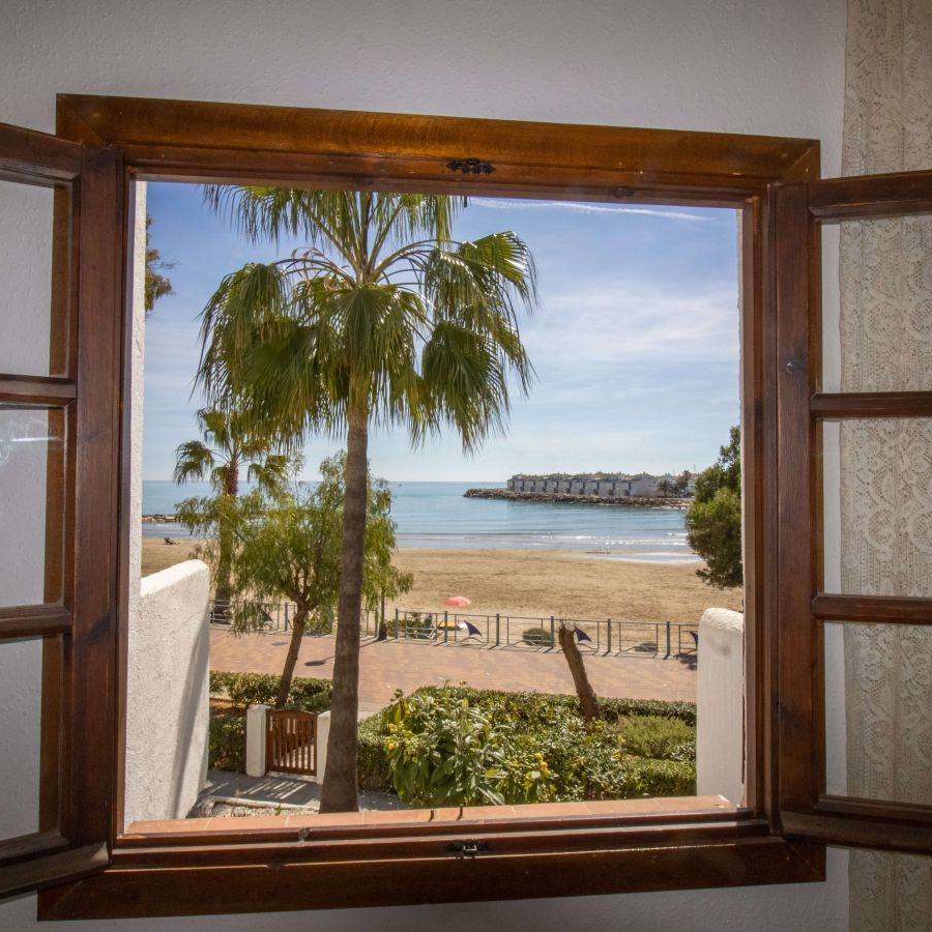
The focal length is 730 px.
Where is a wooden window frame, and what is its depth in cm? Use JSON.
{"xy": [483, 836], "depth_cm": 115.6}
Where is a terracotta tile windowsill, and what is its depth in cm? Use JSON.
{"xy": [428, 818], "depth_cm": 118.9}
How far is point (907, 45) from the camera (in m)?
1.15
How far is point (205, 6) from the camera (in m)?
1.15
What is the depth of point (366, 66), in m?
1.17
